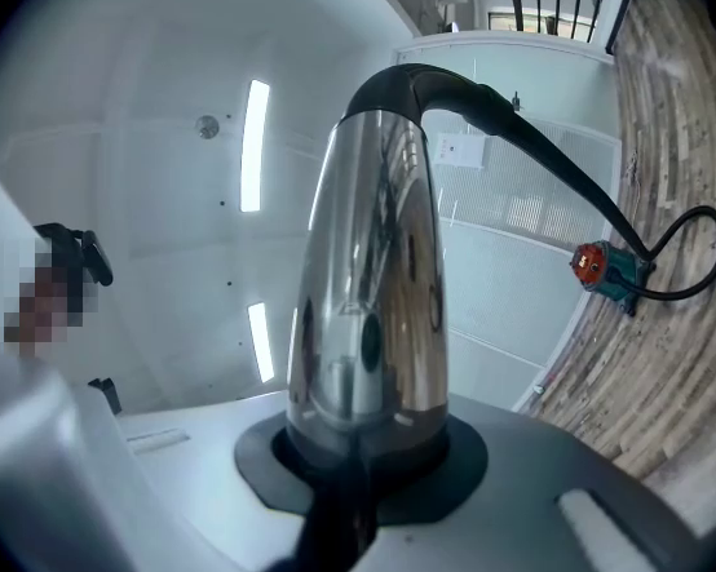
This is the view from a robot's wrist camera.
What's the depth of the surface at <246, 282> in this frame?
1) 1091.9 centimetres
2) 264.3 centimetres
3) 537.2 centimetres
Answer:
2)
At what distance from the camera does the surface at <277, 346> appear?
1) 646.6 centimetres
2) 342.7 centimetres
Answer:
2)
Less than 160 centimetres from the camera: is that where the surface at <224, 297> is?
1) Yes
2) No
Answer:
2)
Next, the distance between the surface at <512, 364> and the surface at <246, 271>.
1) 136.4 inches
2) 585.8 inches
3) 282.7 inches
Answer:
1)
